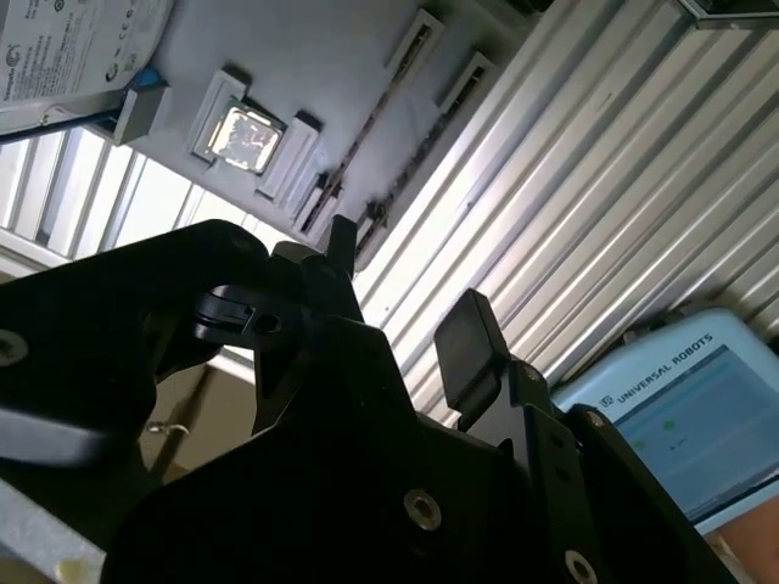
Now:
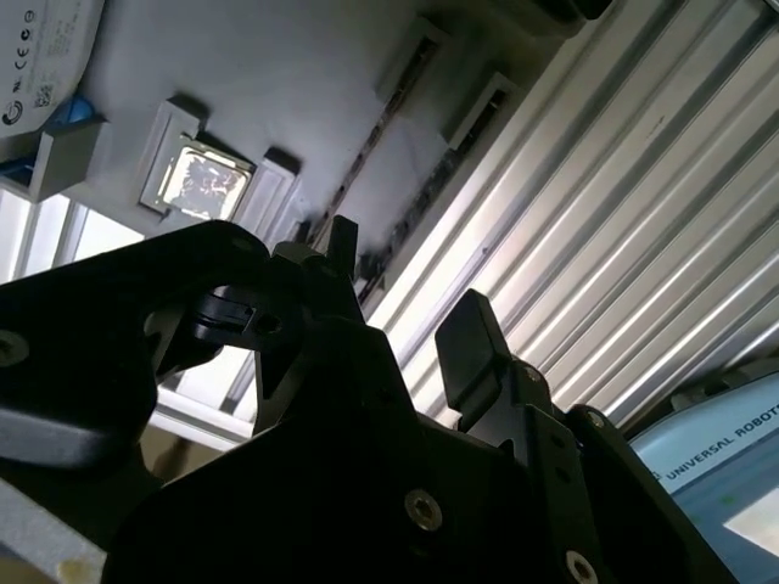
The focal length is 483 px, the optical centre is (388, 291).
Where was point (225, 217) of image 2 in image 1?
[260, 167]
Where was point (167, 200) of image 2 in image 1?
[215, 150]
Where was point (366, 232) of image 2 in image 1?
[373, 185]
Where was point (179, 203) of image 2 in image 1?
[224, 154]
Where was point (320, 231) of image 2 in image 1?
[337, 180]
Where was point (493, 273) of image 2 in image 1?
[475, 221]
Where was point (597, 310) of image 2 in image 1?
[561, 256]
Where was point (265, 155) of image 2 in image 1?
[295, 115]
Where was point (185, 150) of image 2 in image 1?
[232, 109]
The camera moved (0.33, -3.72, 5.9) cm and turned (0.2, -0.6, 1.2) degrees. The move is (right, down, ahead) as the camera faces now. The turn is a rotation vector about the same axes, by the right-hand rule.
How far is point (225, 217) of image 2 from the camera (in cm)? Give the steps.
Same point in image 1: (260, 167)
Lens distortion: small
With the camera's turn undone = (260, 167) rotated by (-0.2, 0.6, -1.2) degrees = (263, 172)
Disparity in y = 172 − 217 = -45 px
Pixels from centre = 172 − 291 = -119 px
Depth = (focal length × move down − pixels from centre × move ahead) / disparity = (483 × (-3.72) − (-119) × 5.9) / (-45) = (-1796.76 − (-702.1)) / (-45) = -1094.66 / (-45) = 24.3 cm
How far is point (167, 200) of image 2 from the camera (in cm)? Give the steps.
Same point in image 1: (215, 150)
Lens distortion: small
With the camera's turn undone = (215, 150) rotated by (-0.2, 0.6, -1.2) degrees = (218, 156)
Disparity in x = 218 − 167 = 51 px
Pixels from centre = 218 − 388 = -170 px
Depth = (focal length × move right − pixels from centre × move ahead) / disparity = (483 × 0.33 − (-170) × 5.9) / 51 = (159.39 − (-1003)) / 51 = 1162.39 / 51 = 22.8 cm
